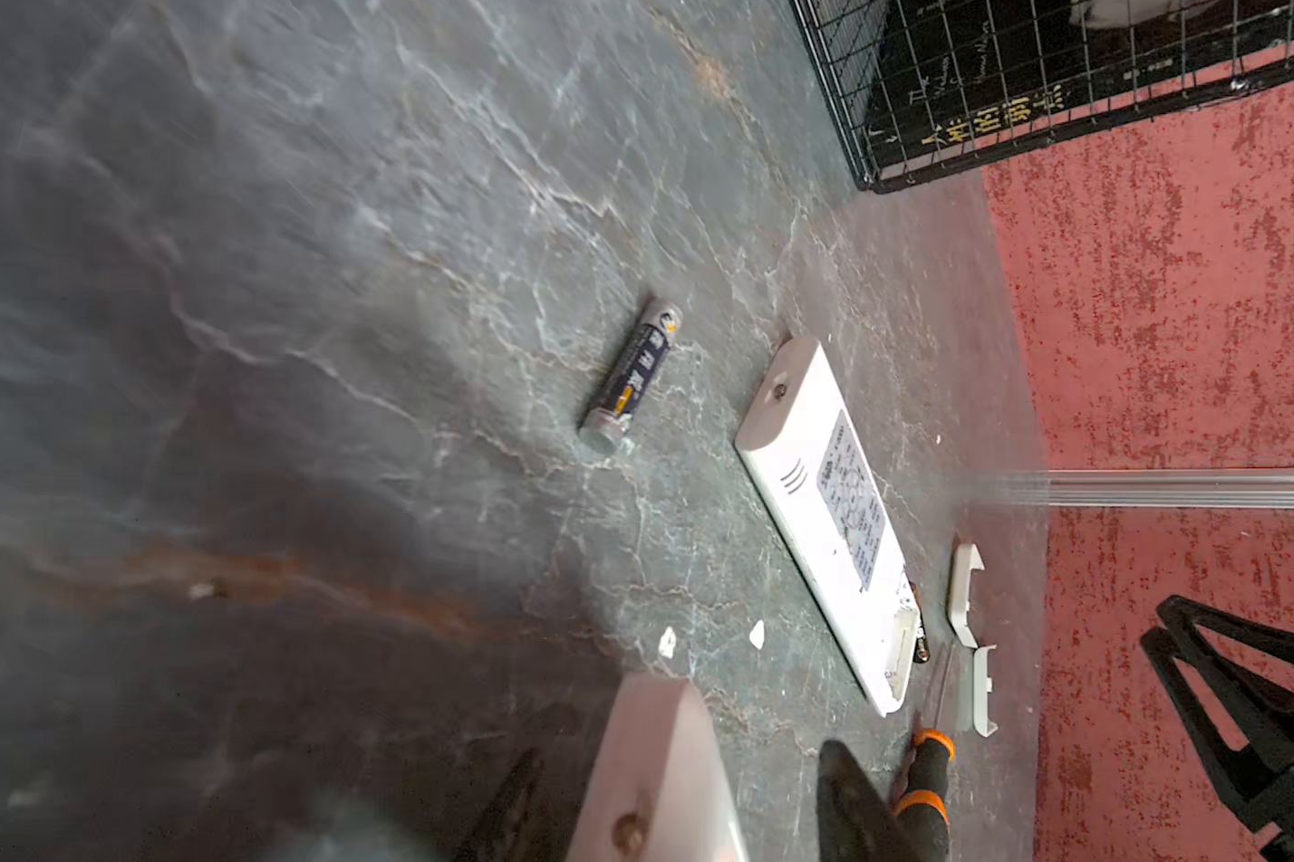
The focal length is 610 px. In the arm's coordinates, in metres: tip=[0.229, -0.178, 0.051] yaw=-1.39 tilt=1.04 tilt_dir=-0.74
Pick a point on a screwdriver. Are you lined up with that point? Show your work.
Screwdriver: at (923, 815)
Going straight down, the gripper lands at: (492, 717)
Error right in the picture ≈ 0.222 m
Error up in the picture ≈ -0.099 m
Picture right, in the arm's axes = (cos(yaw), sin(yaw)) = (cos(-1.39), sin(-1.39)) = (0.180, -0.984)
Picture up, in the arm's axes = (-sin(yaw), cos(yaw)) = (0.984, 0.180)
Move = error right × picture right + error up × picture up = 0.222 × (0.180, -0.984) + (-0.099) × (0.984, 0.180) = (-0.057, -0.236) m
Target = tip + move = (0.229, -0.178) + (-0.057, -0.236) = (0.172, -0.414) m
Length of the move = √((-0.057)² + (-0.236)²) = 0.243 m
Lined up (within 0.02 m)? 0.243 ≥ 0.02, so no
